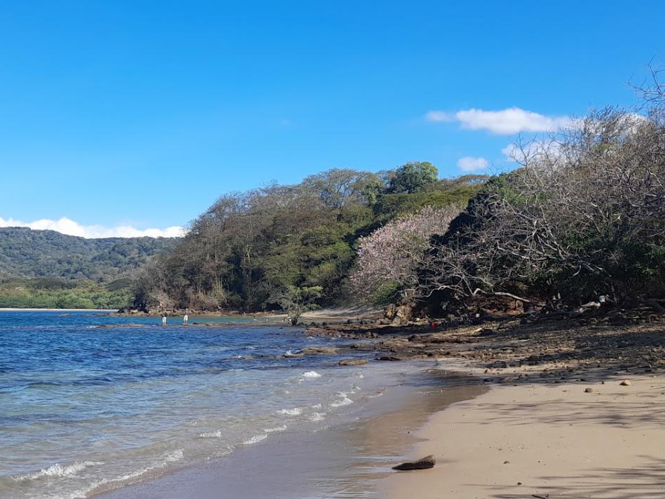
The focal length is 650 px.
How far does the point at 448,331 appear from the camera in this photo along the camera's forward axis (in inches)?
956

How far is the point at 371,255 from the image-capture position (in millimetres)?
42530

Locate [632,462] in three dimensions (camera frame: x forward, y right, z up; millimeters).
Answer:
(5221, 2446, -1739)

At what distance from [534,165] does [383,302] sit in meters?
19.2

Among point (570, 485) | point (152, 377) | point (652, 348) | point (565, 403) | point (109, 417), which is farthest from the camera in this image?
point (152, 377)

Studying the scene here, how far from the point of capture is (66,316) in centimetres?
7840

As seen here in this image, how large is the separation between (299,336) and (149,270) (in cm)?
4986

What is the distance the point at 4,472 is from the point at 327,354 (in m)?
13.9

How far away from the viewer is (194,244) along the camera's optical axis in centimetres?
7519

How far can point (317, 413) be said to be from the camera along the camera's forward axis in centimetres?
1017

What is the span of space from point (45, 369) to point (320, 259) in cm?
4416

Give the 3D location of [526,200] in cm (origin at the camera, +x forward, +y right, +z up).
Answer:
(2065, 620, 156)

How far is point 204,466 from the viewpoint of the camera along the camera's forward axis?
697 cm

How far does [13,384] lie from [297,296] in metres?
43.1

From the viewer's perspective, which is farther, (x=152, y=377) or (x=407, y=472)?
(x=152, y=377)

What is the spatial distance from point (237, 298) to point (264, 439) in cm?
6415

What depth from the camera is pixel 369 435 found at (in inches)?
319

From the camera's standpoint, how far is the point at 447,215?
44.4 meters

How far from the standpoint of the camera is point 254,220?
7575 centimetres

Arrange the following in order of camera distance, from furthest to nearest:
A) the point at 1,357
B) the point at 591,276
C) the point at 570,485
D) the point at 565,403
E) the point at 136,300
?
the point at 136,300
the point at 1,357
the point at 591,276
the point at 565,403
the point at 570,485

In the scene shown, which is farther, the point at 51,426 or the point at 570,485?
the point at 51,426

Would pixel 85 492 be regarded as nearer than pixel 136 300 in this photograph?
Yes

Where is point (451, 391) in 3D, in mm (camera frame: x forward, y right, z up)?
(11094, 2049, -2442)
